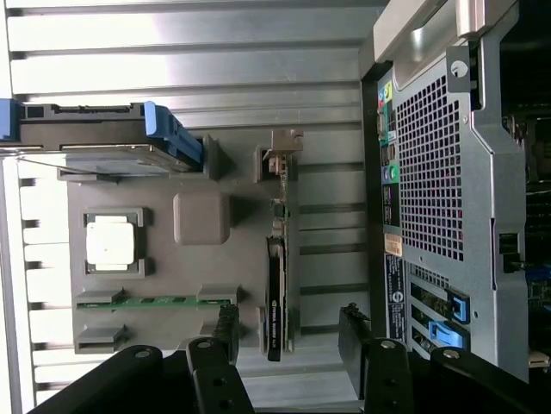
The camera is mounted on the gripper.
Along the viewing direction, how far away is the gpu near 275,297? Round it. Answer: 0.25 metres
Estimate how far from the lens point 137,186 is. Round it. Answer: 0.32 metres
